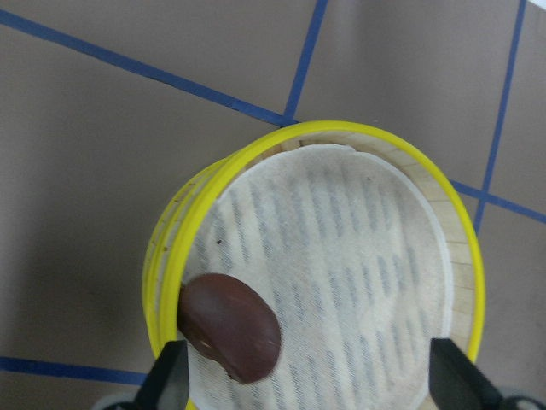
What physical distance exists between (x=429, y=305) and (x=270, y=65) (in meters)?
0.237

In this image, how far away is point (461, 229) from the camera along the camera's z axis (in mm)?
273

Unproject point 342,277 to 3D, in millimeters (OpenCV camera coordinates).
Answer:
(46, 51, 278)

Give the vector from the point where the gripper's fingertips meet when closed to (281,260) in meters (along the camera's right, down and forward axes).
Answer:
(-0.009, -0.021, 0.101)

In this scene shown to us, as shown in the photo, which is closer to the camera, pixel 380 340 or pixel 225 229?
pixel 225 229

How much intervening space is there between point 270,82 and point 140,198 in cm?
14.9

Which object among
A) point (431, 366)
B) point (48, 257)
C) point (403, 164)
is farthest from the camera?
point (48, 257)

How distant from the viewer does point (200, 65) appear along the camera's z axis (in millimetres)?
326

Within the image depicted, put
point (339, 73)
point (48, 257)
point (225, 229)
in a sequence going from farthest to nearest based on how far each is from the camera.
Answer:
point (339, 73) > point (48, 257) > point (225, 229)

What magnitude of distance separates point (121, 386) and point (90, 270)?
96 millimetres

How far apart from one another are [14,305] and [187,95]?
0.204 m

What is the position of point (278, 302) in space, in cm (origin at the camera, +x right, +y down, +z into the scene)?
(0.1, 6.5, 26.0)

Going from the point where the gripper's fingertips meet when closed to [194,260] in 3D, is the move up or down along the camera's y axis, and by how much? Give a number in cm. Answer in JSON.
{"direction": "up", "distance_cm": 2.5}

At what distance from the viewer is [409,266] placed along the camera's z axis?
0.967ft

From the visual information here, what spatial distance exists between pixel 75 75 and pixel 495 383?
0.522 m

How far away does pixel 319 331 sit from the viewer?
0.271 m

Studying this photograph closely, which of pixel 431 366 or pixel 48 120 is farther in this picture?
pixel 48 120

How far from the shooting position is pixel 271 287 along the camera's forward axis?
0.258m

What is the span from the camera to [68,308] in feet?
0.976

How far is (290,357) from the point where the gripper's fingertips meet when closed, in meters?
0.111

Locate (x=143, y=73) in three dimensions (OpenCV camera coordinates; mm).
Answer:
(-105, -103, 311)

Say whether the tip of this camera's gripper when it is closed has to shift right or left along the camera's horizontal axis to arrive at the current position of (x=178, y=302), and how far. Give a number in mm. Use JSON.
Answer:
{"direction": "left", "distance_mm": 66}

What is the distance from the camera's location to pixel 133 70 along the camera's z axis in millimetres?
309

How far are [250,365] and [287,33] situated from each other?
27.7 centimetres

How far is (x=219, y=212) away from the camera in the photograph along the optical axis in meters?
0.241

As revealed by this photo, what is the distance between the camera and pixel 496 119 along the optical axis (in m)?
0.437

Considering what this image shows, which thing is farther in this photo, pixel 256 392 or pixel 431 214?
pixel 431 214
